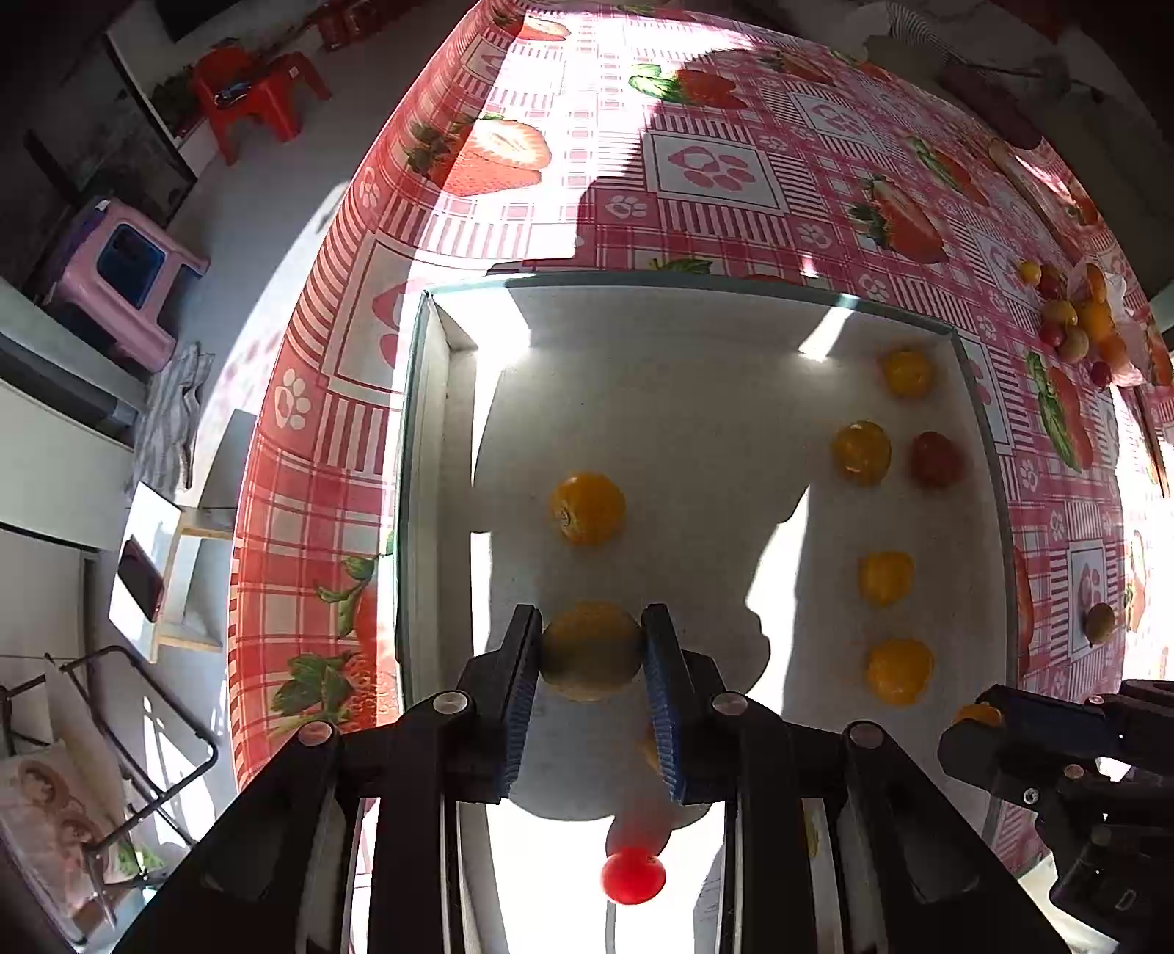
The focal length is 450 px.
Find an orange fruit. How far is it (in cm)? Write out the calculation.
Pixel: (587, 508)
Edge pixels: (570, 476), (608, 541)
Size in the image = √((608 − 570)² + (541 − 476)²) = 75 px
Actual size ≈ 2.2 cm
Distance from the camera = focal length × actual size / size in the image = 450 × 2.2 / 75 = 13.2 cm
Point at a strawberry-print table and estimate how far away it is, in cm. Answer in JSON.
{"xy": [734, 176], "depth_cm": 19.1}
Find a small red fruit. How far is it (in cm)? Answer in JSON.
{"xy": [632, 875], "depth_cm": 10.4}
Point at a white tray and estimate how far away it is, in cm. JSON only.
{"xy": [734, 351], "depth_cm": 16.0}
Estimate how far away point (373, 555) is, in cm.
13.5
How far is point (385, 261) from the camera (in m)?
0.146
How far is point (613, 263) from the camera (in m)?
0.172
